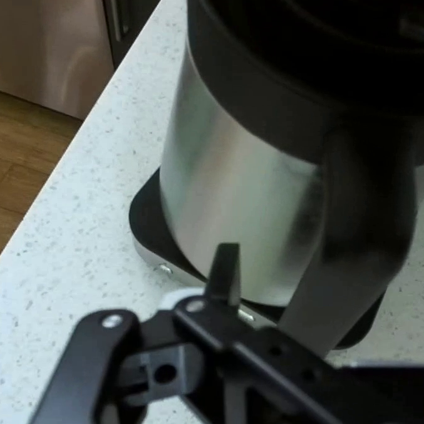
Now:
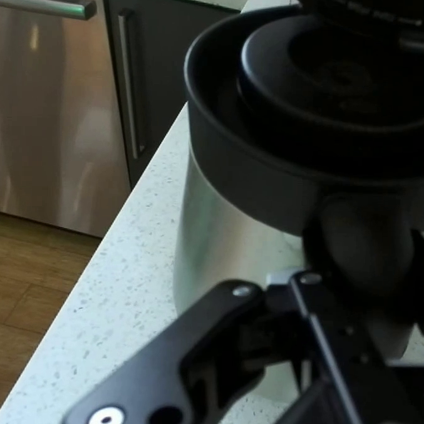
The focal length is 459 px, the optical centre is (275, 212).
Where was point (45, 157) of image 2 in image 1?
[20, 28]
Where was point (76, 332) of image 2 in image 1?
[19, 279]
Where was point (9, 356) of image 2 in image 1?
out of view
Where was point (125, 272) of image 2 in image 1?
[77, 212]
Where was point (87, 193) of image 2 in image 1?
[69, 73]
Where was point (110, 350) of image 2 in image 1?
[55, 301]
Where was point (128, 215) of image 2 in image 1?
[84, 142]
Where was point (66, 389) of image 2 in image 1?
[6, 342]
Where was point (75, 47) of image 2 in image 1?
out of view
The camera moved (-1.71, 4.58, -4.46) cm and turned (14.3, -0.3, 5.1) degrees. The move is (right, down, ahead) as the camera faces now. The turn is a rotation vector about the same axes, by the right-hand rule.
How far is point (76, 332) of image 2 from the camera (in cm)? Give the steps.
Same point in image 1: (19, 279)
Lens distortion: small
Without the rotation = (19, 279) rotated by (-14.3, 0.3, -5.1) degrees = (15, 428)
Parallax in y = 428 - 332 = 96 px
Pixels from centre = 428 - 212 = 216 px
Depth = (focal length * move down - pixels from centre * move ahead) / parallax = (459 * 4.58 - 216 * (-4.46)) / 96 = (2102.22 - (-963.36)) / 96 = 3065.58 / 96 = 31.9 cm
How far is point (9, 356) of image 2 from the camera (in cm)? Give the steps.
Same point in image 1: out of view, so can't triangulate
Depth: about 120.0 cm
